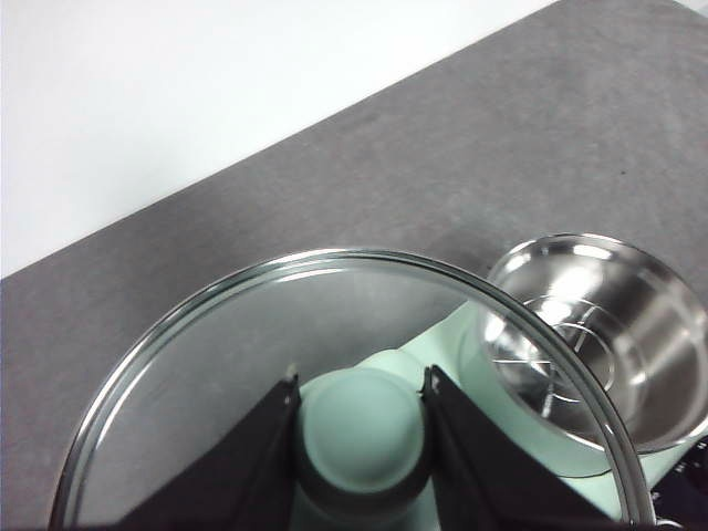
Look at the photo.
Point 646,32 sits 74.7 cm from the camera.
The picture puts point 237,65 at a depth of 51.5 cm.
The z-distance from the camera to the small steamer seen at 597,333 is 40.1 cm.
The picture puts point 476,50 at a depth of 71.8 cm.
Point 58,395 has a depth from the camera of 45.0 cm.
